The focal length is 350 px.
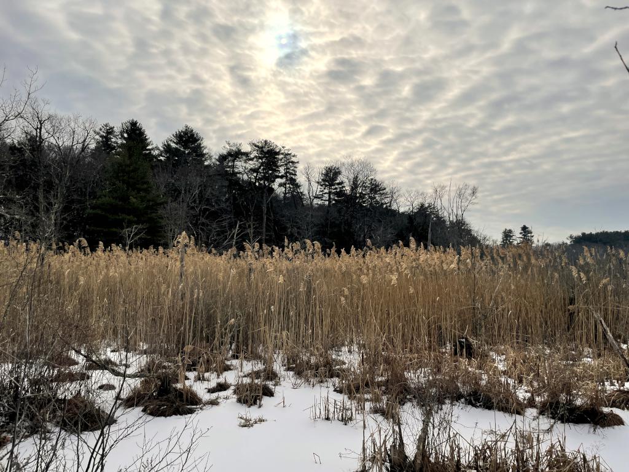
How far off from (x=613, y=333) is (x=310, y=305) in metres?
4.21

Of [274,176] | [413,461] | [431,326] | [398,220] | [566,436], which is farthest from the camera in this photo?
[398,220]

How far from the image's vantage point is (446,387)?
3.03 m

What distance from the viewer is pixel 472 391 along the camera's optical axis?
312 centimetres

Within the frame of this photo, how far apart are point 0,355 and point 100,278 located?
3174 mm

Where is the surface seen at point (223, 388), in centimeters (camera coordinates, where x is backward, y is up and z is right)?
(-339, -147, -88)

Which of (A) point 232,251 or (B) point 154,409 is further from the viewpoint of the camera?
(A) point 232,251

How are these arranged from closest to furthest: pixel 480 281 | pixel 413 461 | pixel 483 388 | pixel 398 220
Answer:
pixel 413 461, pixel 483 388, pixel 480 281, pixel 398 220

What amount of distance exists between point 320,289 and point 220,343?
1.59 metres

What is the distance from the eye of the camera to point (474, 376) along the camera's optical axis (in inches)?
125

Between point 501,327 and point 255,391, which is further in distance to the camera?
point 501,327

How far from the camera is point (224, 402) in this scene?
10.3 feet

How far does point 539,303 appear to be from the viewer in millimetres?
4957

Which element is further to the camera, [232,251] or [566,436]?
[232,251]

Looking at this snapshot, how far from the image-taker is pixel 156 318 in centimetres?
401

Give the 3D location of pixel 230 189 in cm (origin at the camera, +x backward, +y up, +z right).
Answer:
(-3300, 436, -788)

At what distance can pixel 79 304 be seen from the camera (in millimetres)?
4824

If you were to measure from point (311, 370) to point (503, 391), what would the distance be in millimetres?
1774

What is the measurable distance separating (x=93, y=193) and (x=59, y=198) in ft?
103

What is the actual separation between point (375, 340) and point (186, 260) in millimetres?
4022

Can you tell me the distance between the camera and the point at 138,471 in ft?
6.44

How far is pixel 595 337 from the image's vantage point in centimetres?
480

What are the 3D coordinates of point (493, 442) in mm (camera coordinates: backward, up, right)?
(-2299, -1353, 1172)
